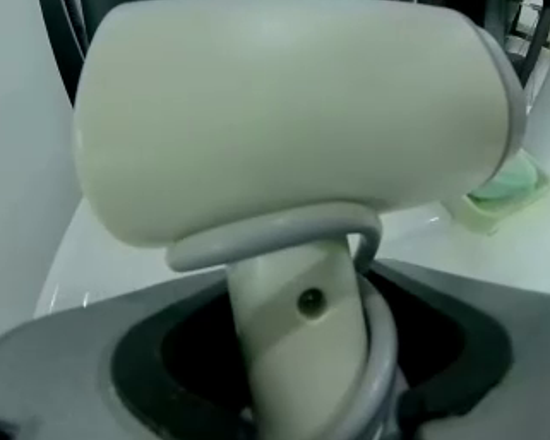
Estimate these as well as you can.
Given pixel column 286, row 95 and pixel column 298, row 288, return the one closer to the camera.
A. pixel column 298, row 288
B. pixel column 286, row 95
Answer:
B
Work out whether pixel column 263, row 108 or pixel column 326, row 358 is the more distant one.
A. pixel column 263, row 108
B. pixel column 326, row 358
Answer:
B
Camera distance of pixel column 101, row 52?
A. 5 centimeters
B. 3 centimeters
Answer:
A
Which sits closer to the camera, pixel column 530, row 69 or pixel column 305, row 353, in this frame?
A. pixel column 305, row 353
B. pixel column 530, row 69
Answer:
A
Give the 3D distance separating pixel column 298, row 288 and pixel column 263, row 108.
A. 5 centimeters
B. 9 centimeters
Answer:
A
